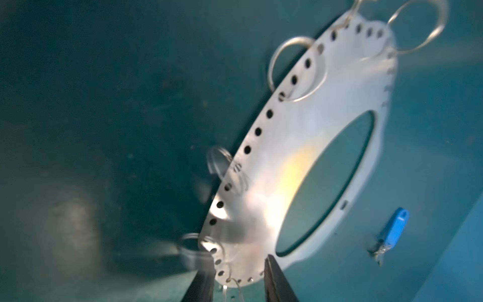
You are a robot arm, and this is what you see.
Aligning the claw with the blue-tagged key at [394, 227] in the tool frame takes 18.7 cm to the right and 5.9 cm down.
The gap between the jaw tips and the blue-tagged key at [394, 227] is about 21.3 cm.
